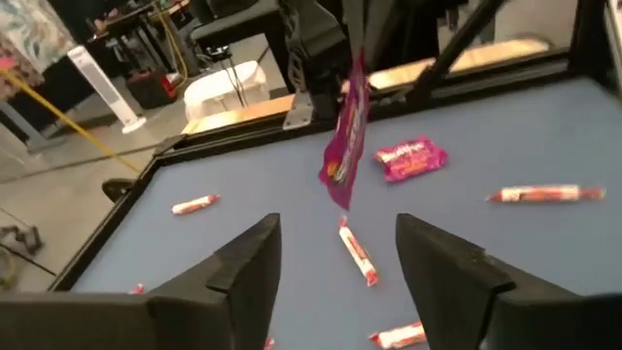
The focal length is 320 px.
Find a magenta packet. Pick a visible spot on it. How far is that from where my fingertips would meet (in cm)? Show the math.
Where the fingertips would meet: at (342, 233), depth ≈ 11.0 cm
Magenta packet: at (413, 157), depth ≈ 40.3 cm
Forward = object depth - fingertip depth = 40.3 - 11.0 = 29.3 cm
Right of the fingertips ≈ 11.8 cm
Down from the fingertips ≈ -4.6 cm
Distance = sqrt(forward^2 + right^2 + down^2) = sqrt(29.3^2 + 11.8^2 + (-4.6)^2) = 31.9 cm
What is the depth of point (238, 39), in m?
0.894
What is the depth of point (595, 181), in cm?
30.0
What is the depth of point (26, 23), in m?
4.322
